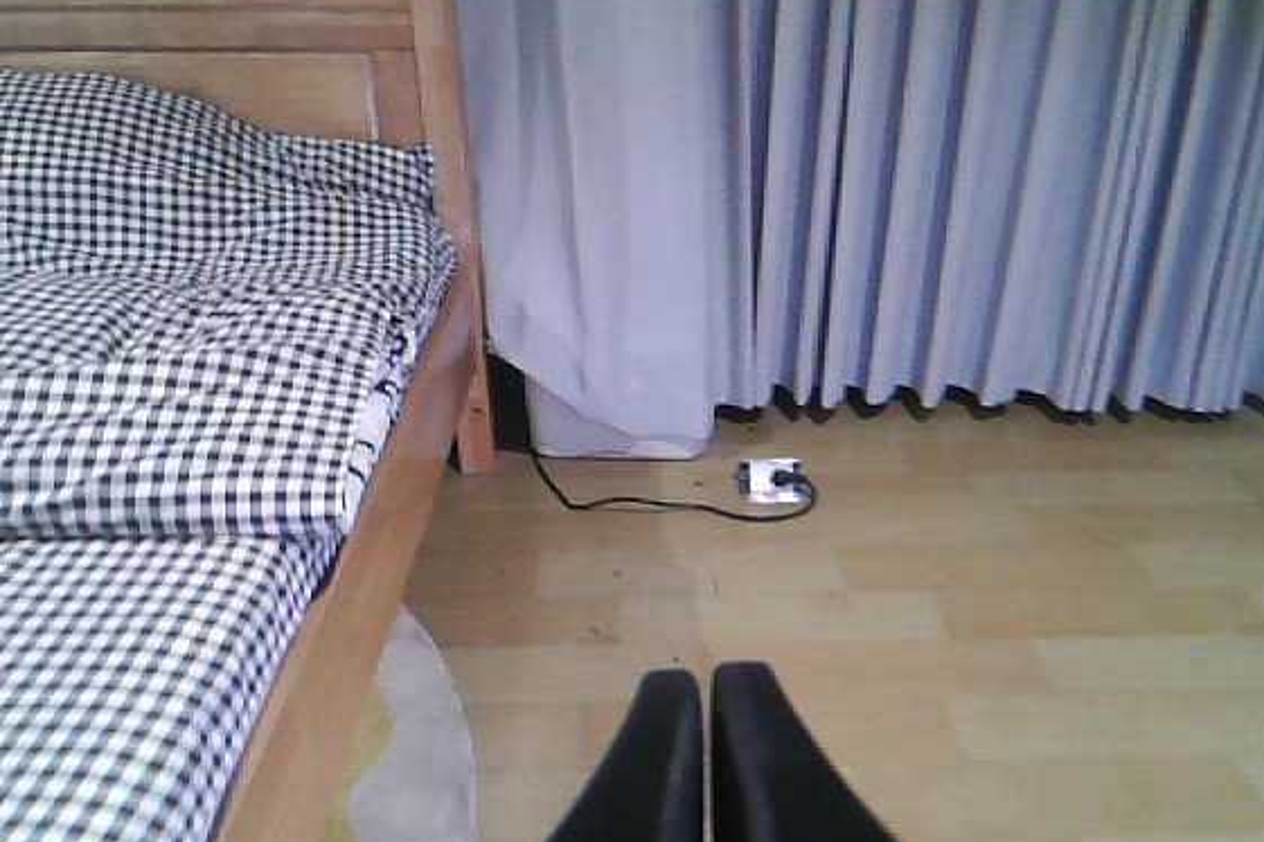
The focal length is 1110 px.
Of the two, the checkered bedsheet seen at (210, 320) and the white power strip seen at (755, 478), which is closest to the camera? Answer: the checkered bedsheet
